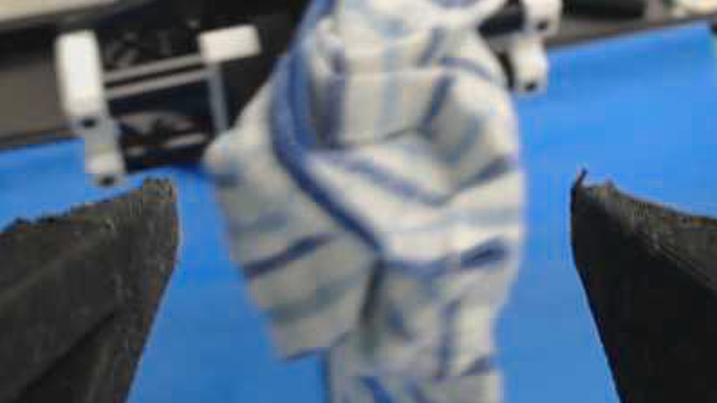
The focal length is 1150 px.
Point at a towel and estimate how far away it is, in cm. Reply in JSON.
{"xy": [392, 194], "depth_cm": 23.6}
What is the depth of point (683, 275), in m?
0.117
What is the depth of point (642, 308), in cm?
13.2
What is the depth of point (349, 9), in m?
0.242
